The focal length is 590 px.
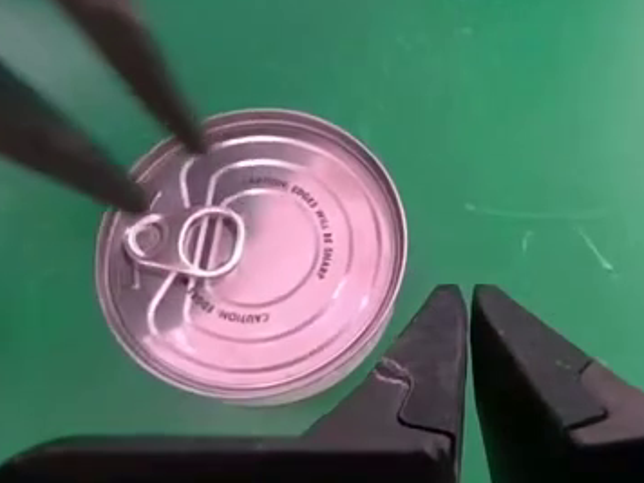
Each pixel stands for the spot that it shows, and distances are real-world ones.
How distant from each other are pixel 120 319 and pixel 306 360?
0.161 feet

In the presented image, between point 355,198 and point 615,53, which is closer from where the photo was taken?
point 355,198

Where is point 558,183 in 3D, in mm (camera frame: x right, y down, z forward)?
(85, -21, 203)

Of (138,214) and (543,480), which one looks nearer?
(543,480)

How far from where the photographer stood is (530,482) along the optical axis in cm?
7.0

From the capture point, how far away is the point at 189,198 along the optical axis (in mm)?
174

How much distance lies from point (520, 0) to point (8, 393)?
0.755 feet

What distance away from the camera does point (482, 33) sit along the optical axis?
0.749 ft

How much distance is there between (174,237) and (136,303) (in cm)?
1.9

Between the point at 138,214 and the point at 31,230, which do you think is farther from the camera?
the point at 31,230

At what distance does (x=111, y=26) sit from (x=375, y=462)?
0.419ft

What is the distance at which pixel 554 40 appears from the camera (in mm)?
224

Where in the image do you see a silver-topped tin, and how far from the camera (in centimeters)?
(252, 246), 16.9 centimeters

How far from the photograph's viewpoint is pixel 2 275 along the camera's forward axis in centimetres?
20.8

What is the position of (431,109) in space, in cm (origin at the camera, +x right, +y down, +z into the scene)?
(4.1, -5.0, 21.7)

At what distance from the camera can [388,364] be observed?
7.5cm

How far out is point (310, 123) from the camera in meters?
0.18

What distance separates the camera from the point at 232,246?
170 millimetres
